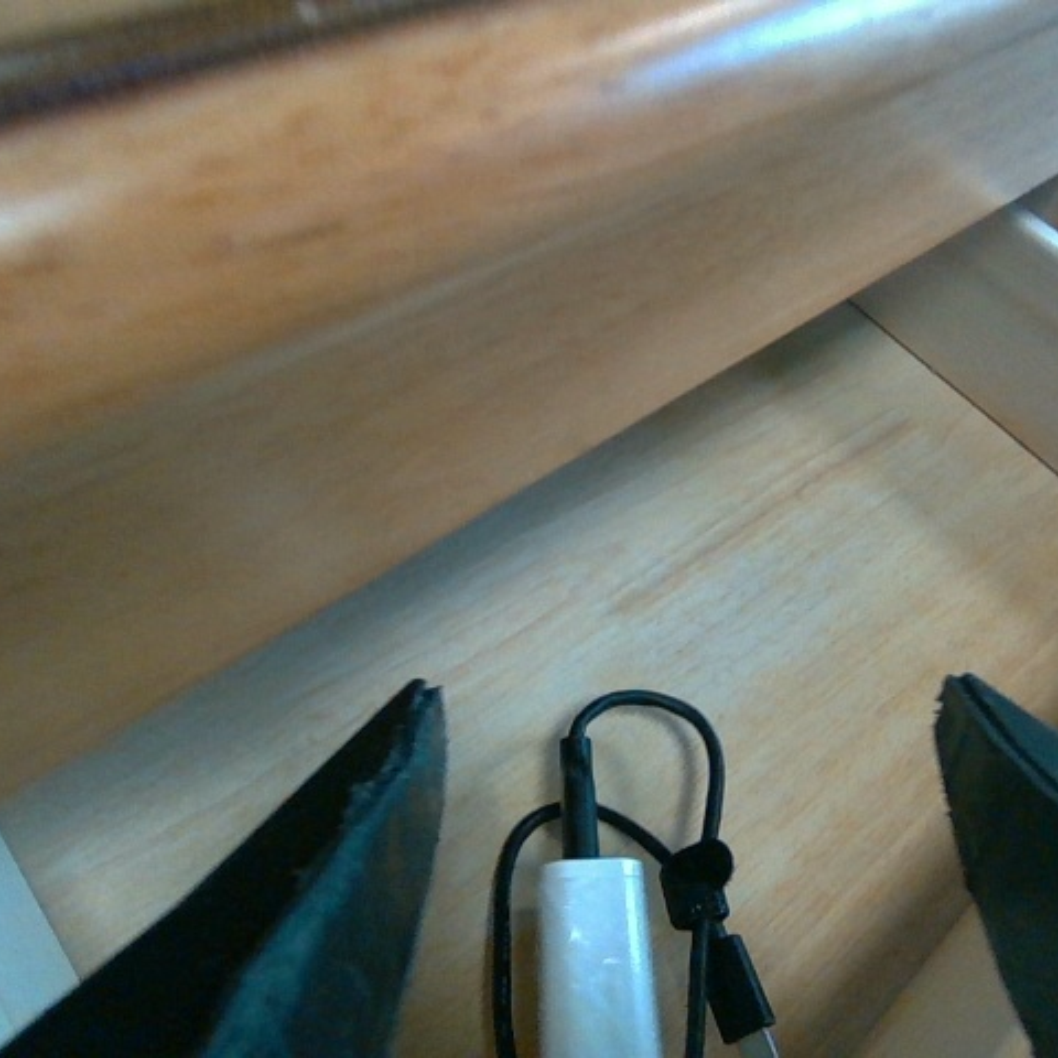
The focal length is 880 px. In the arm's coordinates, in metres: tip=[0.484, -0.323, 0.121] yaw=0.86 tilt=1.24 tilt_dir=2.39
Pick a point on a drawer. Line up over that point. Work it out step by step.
Drawer: pixel (992, 472)
Spot straight below the gripper: (566, 990)
Error right in the picture: about 0.151 m
Error up in the picture: about 0.180 m
Picture right, in the arm's axes = (cos(yaw), sin(yaw)) = (cos(0.86), sin(0.86)) = (0.652, 0.758)
Picture up, in the arm's axes = (-sin(yaw), cos(yaw)) = (-0.758, 0.652)
Move = error right * picture right + error up * picture up = 0.151 * (0.652, 0.758) + 0.180 * (-0.758, 0.652) = (-0.038, 0.232) m
Goal = tip + move = (0.484, -0.323) + (-0.038, 0.232) = (0.446, -0.091) m
Distance to move = sqrt((-0.038)^2 + 0.232^2) = 0.235 m
Lined up already (within 0.02 m)? 0.235 >= 0.02, so no
